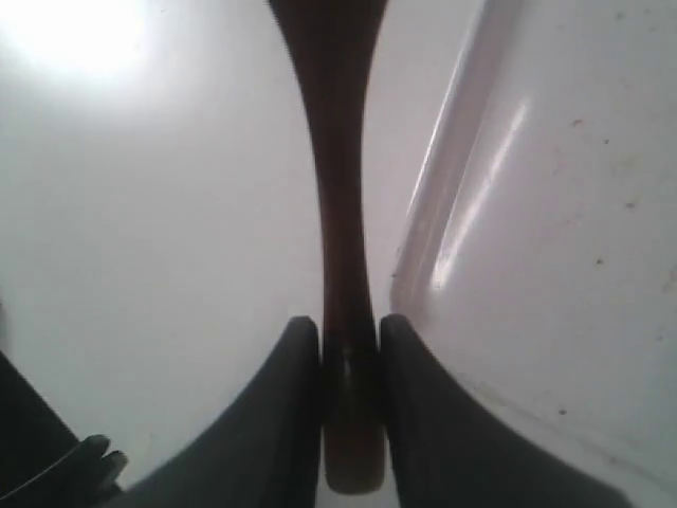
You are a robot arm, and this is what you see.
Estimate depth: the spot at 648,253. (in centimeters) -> Roughly 23 cm.
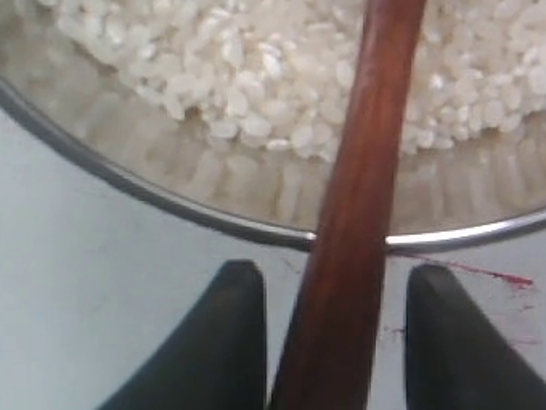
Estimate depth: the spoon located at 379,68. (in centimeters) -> Roughly 10 cm.
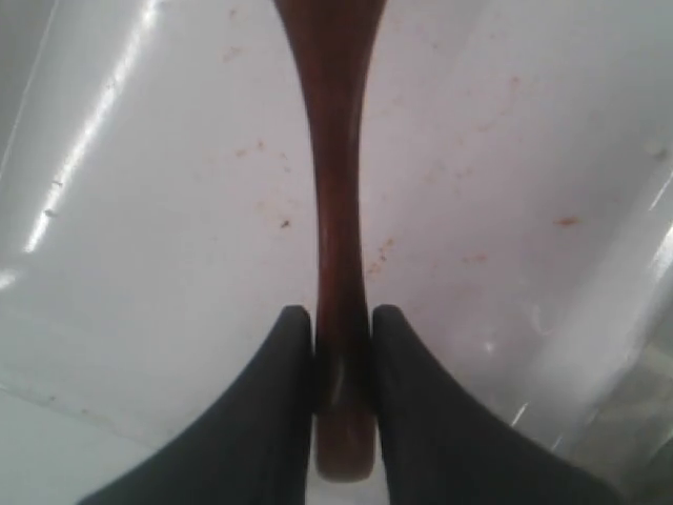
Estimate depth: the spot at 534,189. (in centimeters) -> Roughly 15 cm.
